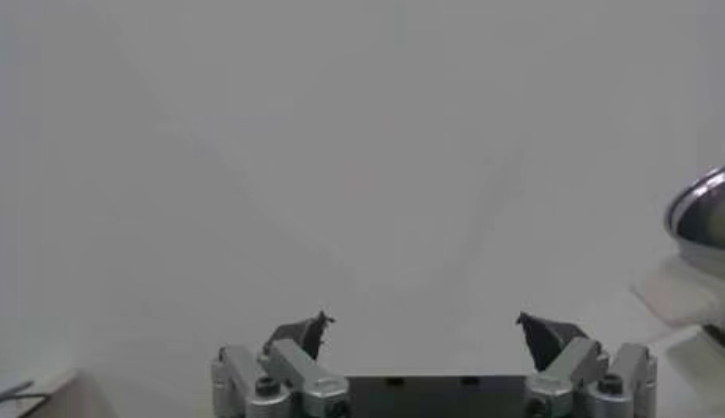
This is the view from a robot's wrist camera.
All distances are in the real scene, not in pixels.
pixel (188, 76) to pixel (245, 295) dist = 269 millimetres
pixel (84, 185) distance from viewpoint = 646 millimetres
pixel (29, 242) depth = 666 millimetres
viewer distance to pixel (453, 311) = 636 millimetres
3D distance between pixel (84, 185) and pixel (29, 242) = 106 millimetres
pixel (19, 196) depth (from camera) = 656 millimetres
